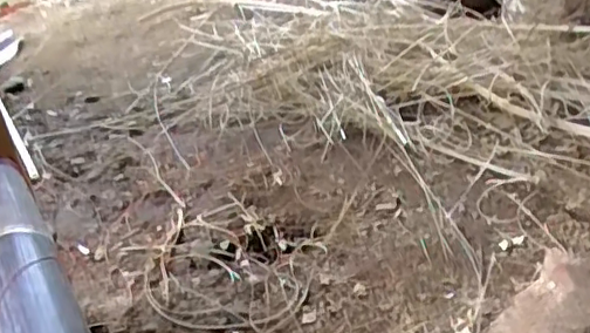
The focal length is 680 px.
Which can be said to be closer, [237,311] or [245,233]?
[237,311]

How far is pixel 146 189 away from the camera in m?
1.306

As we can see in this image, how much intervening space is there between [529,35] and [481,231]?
0.523 meters

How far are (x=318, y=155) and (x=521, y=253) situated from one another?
467 mm

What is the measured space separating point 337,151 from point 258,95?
0.271 m

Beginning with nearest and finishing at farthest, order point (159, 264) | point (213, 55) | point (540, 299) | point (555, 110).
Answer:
point (540, 299)
point (159, 264)
point (555, 110)
point (213, 55)

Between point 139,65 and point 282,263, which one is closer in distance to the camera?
point 282,263

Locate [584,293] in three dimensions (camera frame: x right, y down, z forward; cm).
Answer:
(40.1, 17.6, 93.2)

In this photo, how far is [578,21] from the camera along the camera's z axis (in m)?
1.460

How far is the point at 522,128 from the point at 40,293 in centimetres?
106.0

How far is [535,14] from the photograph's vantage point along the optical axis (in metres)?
1.587

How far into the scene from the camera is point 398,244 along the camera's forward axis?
3.691ft

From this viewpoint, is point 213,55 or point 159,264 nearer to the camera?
point 159,264

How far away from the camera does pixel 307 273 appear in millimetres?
1063

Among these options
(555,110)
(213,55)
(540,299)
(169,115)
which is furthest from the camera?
(213,55)

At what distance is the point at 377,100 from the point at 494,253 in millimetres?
501

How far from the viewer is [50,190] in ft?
4.383

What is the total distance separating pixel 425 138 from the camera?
135.2 centimetres

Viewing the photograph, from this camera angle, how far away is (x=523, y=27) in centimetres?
153.5

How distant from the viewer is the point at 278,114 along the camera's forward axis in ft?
4.852

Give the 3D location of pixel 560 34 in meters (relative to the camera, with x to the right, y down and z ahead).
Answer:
(0.554, -0.275, 1.417)

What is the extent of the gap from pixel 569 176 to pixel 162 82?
97.5cm

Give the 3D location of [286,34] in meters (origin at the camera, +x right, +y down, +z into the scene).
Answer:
(-0.022, -0.335, 1.742)
